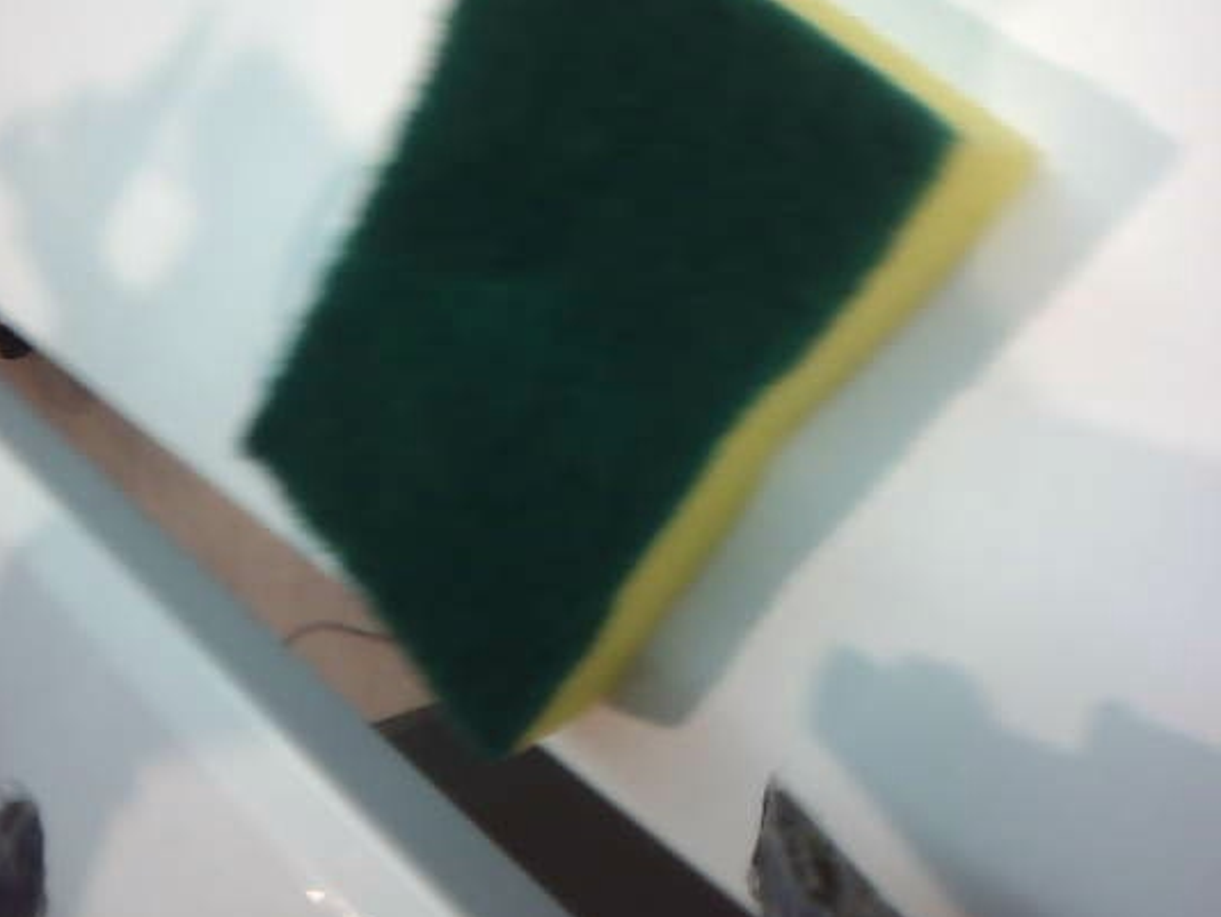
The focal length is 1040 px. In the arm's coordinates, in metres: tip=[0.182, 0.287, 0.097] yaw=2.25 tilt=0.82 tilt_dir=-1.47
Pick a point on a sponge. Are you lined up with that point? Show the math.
Sponge: pixel (668, 188)
Where the gripper would land if lowered vertically: (779, 614)
Error right in the picture ≈ -0.003 m
Error up in the picture ≈ 0.058 m
Picture right, in the arm's axes = (cos(yaw), sin(yaw)) = (cos(2.25), sin(2.25)) = (-0.628, 0.778)
Picture up, in the arm's axes = (-sin(yaw), cos(yaw)) = (-0.778, -0.628)
Move = error right * picture right + error up * picture up = -0.003 * (-0.628, 0.778) + 0.058 * (-0.778, -0.628) = (-0.043, -0.039) m
Target = tip + move = (0.182, 0.287) + (-0.043, -0.039) = (0.139, 0.248) m
Length of the move = sqrt((-0.043)^2 + (-0.039)^2) = 0.058 m
Lined up (within 0.02 m)? 0.058 >= 0.02, so no
